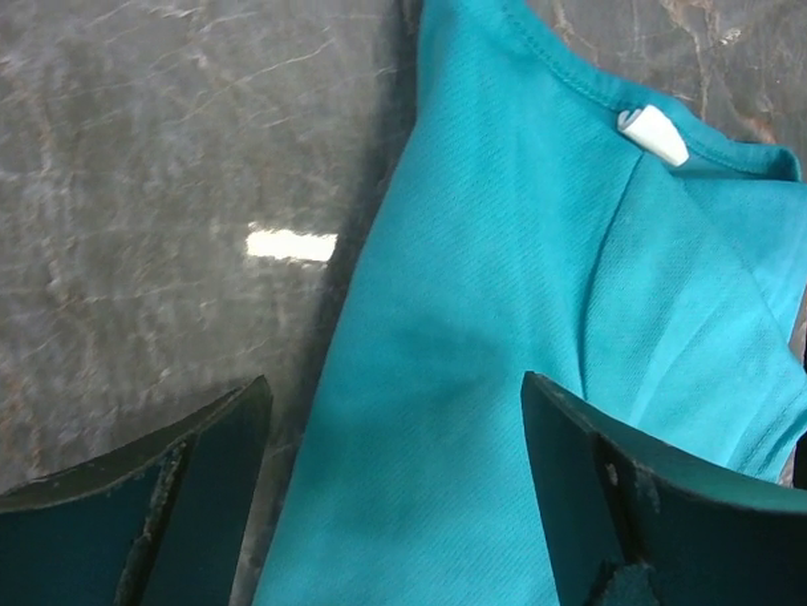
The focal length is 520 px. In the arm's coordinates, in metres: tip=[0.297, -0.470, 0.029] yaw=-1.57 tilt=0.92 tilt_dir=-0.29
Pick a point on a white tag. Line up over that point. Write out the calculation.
White tag: pixel (647, 125)
Going straight down, the gripper lands at: (393, 386)
Gap right in the image ≈ 0.100 m
Gap up in the image ≈ 0.089 m
Image right, in the arm's axes = (cos(yaw), sin(yaw)) = (cos(-1.57), sin(-1.57)) = (0.001, -1.000)
Image up, in the arm's axes = (-sin(yaw), cos(yaw)) = (1.000, 0.001)
Move = gap right × image right + gap up × image up = 0.100 × (0.001, -1.000) + 0.089 × (1.000, 0.001) = (0.089, -0.100) m
Target = tip + move = (0.297, -0.470) + (0.089, -0.100) = (0.386, -0.570) m
Length of the move = √(0.089² + (-0.100)²) = 0.134 m
Lined up already (within 0.02 m)? 0.134 ≥ 0.02, so no
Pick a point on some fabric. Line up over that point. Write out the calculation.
Fabric: pixel (534, 245)
Going straight down, the gripper lands at: (393, 386)
Gap right in the image ≈ 0.045 m
Gap up in the image ≈ 0.042 m
Image right, in the arm's axes = (cos(yaw), sin(yaw)) = (cos(-1.57), sin(-1.57)) = (0.001, -1.000)
Image up, in the arm's axes = (-sin(yaw), cos(yaw)) = (1.000, 0.001)
Move = gap right × image right + gap up × image up = 0.045 × (0.001, -1.000) + 0.042 × (1.000, 0.001) = (0.042, -0.045) m
Target = tip + move = (0.297, -0.470) + (0.042, -0.045) = (0.339, -0.515) m
Length of the move = √(0.042² + (-0.045)²) = 0.062 m
Lined up already (within 0.02 m)? 0.062 ≥ 0.02, so no
